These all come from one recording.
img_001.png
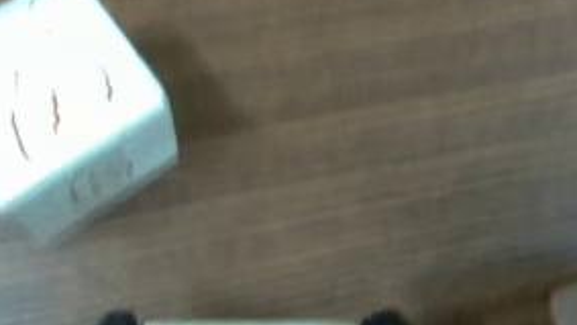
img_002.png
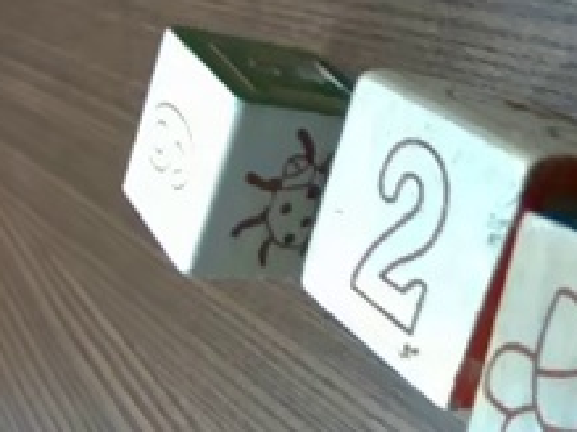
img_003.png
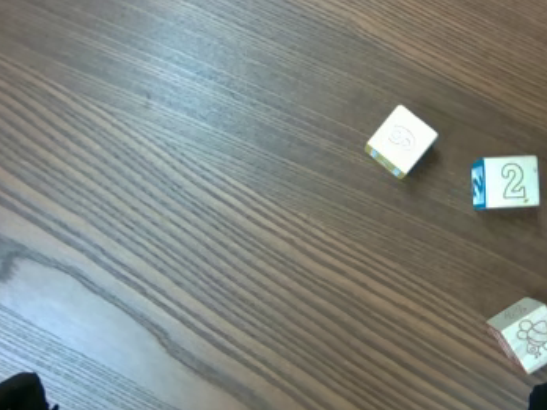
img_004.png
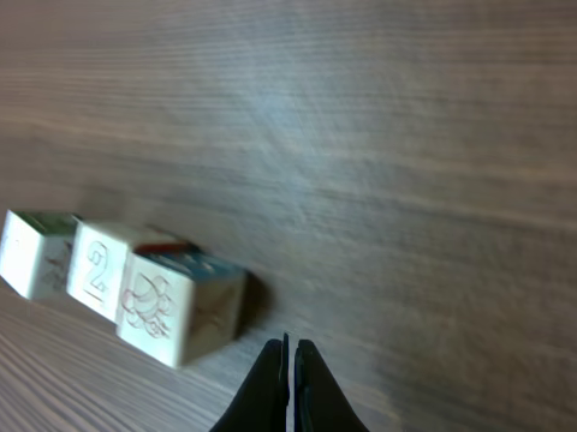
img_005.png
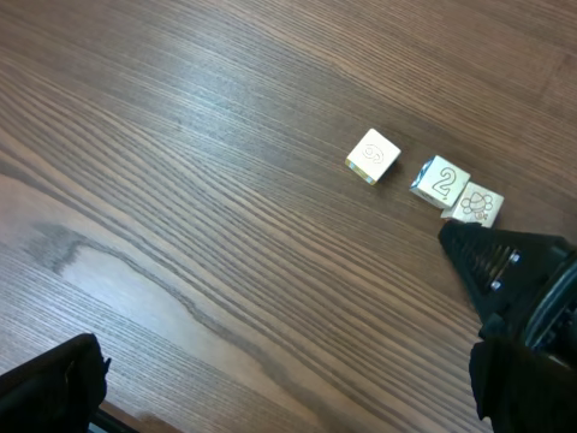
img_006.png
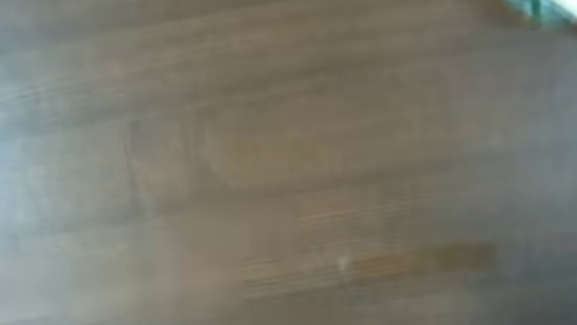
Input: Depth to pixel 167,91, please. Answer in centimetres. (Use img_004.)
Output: 16.8
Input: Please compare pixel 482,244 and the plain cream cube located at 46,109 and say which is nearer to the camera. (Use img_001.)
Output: plain cream cube located at 46,109
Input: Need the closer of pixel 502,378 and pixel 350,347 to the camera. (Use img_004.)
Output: pixel 502,378
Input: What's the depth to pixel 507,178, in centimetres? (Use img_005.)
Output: 31.5
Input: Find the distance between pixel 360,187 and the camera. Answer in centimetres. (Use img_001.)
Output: 13.6
